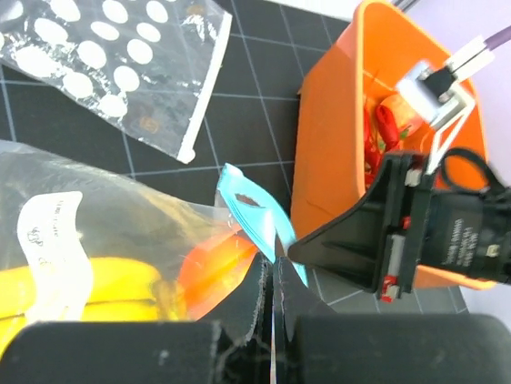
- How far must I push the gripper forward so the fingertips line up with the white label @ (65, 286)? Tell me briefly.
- Approximately 8.2 centimetres.
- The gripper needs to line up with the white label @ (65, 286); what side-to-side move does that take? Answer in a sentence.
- It's 19.5 centimetres to the left.
